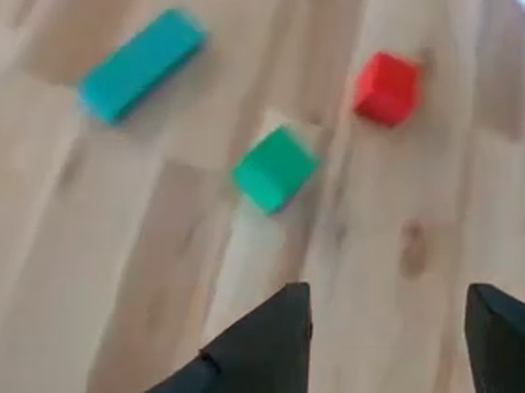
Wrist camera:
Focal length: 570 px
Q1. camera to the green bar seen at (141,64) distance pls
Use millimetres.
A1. 298 mm

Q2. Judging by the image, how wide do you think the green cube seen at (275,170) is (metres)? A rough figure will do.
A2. 0.04 m

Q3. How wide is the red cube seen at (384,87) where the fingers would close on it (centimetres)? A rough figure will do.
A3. 4 cm

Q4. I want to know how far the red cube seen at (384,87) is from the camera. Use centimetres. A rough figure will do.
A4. 33 cm

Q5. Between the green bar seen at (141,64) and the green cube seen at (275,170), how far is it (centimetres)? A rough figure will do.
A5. 9 cm

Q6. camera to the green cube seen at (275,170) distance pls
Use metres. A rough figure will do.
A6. 0.29 m

